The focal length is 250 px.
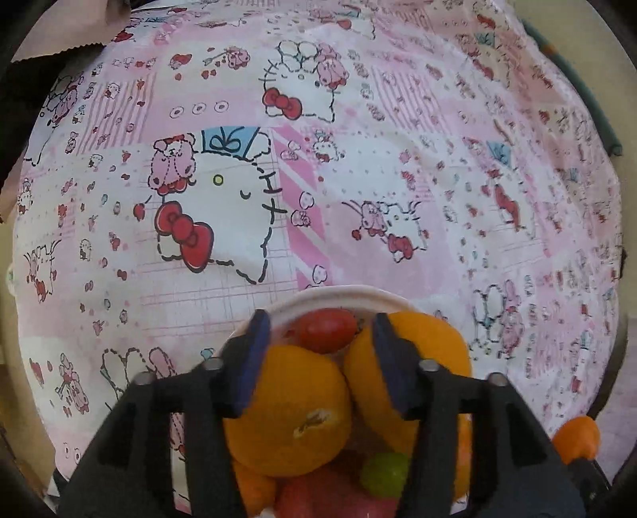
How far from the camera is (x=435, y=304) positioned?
189 millimetres

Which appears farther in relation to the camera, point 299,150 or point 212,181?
point 299,150

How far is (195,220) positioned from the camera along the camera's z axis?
16.2 cm

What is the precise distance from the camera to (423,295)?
18.7cm

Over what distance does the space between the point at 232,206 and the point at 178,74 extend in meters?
0.180

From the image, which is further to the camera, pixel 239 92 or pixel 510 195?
pixel 510 195

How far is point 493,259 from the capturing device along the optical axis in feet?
0.703

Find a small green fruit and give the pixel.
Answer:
(384,476)

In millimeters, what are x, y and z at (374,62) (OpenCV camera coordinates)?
(71, -249, 239)

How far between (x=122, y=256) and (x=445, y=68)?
0.476m

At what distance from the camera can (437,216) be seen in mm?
211

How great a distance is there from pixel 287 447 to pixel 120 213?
19.5 centimetres

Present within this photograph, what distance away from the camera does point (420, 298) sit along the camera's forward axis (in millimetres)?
186

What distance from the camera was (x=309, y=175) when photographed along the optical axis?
18.9 centimetres

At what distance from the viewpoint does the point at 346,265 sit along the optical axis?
0.179 meters

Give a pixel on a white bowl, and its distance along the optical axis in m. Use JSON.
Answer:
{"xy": [342, 293], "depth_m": 0.156}

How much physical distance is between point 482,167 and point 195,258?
1.018 feet

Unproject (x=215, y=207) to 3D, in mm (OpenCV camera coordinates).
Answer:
(-77, -35, 167)

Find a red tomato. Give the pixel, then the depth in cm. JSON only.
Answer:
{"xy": [327, 328], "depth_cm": 13.9}

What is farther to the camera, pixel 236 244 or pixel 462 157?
pixel 462 157
